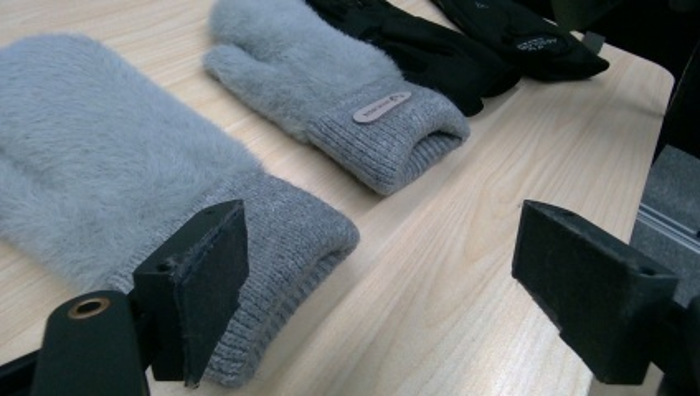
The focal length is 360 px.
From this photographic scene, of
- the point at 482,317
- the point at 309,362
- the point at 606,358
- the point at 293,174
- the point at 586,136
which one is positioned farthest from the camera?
the point at 586,136

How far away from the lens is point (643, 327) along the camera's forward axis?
2.55 inches

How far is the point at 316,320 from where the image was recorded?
155 millimetres

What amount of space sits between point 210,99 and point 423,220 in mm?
160

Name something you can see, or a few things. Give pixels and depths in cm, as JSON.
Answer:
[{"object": "plain mitten", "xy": [124, 165], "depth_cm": 15.7}]

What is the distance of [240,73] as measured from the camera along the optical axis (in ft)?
0.769

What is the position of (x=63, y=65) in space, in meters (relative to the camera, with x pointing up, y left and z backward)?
(0.071, 0.153, -0.190)

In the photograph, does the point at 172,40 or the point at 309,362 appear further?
the point at 172,40

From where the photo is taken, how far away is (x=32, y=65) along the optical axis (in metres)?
0.186

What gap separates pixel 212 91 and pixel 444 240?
18.1cm

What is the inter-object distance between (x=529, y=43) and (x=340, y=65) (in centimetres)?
20.3

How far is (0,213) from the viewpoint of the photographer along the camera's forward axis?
145mm

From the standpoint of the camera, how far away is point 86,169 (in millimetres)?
153

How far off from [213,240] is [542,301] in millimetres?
78

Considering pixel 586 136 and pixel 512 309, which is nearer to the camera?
pixel 512 309

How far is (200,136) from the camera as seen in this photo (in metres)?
0.178

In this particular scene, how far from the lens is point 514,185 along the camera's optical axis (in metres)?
0.225

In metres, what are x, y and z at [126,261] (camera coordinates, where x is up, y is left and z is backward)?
(-0.024, 0.083, -0.133)
